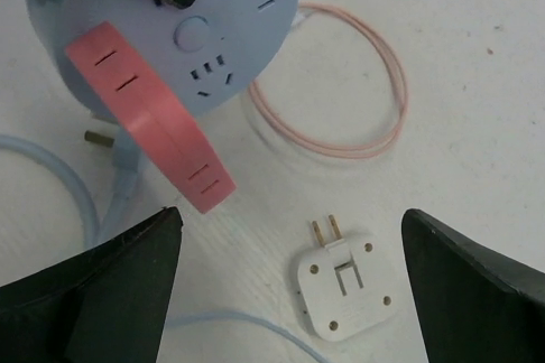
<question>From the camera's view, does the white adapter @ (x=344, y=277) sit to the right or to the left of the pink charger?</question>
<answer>right</answer>
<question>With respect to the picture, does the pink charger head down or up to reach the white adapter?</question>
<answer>down</answer>
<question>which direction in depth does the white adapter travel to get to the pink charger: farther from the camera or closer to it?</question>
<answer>closer</answer>
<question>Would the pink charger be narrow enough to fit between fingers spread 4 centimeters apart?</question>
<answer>Yes</answer>
